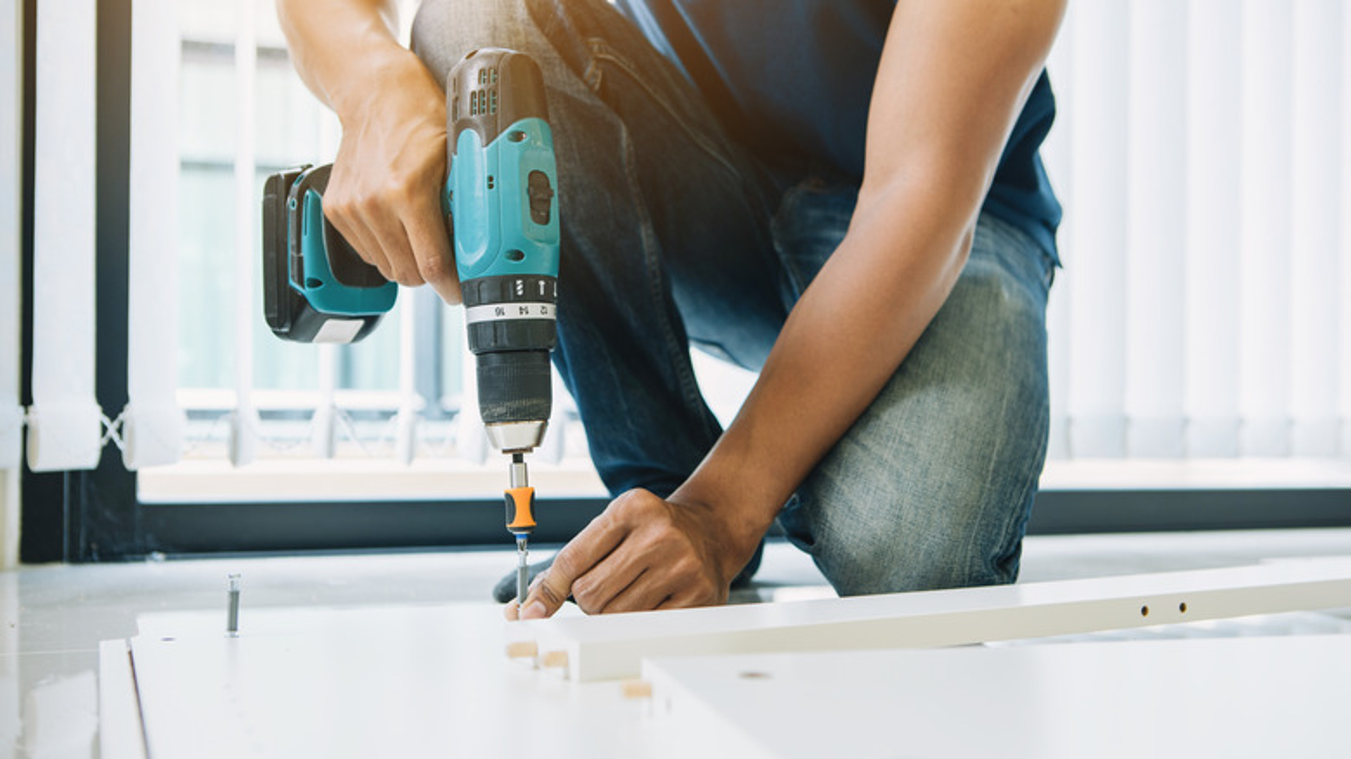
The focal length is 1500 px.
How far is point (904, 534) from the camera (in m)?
0.805
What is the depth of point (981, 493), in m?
0.810
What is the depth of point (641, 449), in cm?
96.5
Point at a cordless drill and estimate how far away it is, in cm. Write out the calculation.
Pixel: (482, 241)
Endpoints: (451, 70), (523, 600)
Size in the image = √((523 - 451)² + (600 - 70)²) = 535 px
Real size ≈ 25.1 cm
Distance = focal length · real size / size in the image = 1500 · 25.1 / 535 = 70.4 cm
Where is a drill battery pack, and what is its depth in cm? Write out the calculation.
Pixel: (316, 267)
Endpoints: (279, 172), (345, 342)
Size in the image = √((345 - 279)² + (342 - 172)²) = 182 px
Real size ≈ 10.4 cm
Distance = focal length · real size / size in the image = 1500 · 10.4 / 182 = 85.7 cm
